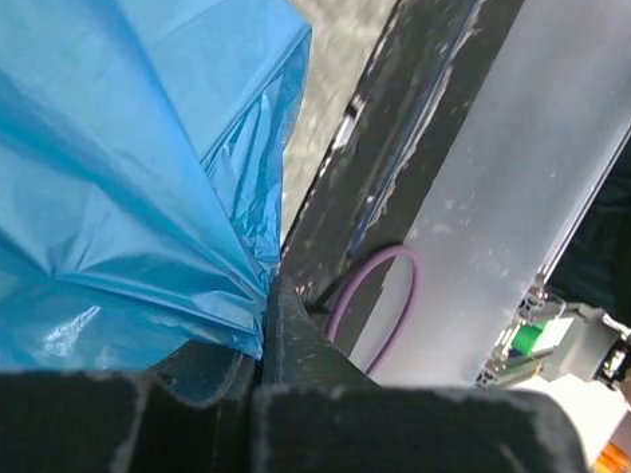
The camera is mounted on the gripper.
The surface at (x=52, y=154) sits 16.4 cm from the camera.
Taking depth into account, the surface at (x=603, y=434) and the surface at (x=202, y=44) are 205.4 cm apart.
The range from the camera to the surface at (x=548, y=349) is 87.7 cm.
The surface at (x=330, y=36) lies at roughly 25.1 cm from the camera.
